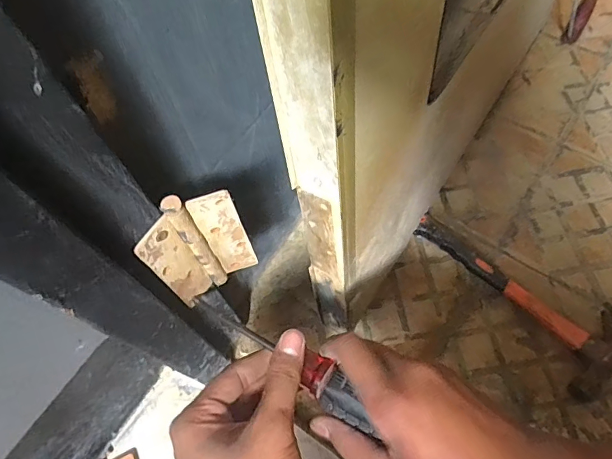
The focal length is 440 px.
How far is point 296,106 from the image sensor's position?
21.7 centimetres

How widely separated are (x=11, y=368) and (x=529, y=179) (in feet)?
1.948

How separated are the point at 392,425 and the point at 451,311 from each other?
28.9cm

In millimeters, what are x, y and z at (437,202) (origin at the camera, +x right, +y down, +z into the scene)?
(173, -36, 579)

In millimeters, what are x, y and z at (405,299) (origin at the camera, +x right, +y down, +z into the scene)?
(119, 84, 527)

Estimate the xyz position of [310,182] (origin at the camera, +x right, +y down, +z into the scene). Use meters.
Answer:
(0.003, -0.028, 0.268)

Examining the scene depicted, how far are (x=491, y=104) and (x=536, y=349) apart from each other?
33.9 centimetres

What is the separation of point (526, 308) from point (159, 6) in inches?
18.54

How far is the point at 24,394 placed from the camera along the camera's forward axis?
1.040 ft

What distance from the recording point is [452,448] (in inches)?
9.82

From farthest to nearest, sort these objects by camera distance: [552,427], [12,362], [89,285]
1. [552,427]
2. [12,362]
3. [89,285]

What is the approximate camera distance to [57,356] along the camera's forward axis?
0.326m

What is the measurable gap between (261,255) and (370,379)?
27.6 cm

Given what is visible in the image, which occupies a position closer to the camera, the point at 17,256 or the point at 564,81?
the point at 17,256

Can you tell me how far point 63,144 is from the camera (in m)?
0.193

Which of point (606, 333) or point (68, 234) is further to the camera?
point (606, 333)

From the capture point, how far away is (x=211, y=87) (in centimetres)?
30.4

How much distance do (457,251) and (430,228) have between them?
42 millimetres

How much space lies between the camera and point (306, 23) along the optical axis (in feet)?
0.565

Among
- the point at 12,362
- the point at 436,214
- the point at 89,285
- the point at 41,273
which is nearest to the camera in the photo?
the point at 41,273

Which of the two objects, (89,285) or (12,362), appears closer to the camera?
(89,285)

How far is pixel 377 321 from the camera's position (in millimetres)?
516

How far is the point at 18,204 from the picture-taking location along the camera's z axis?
17.6cm
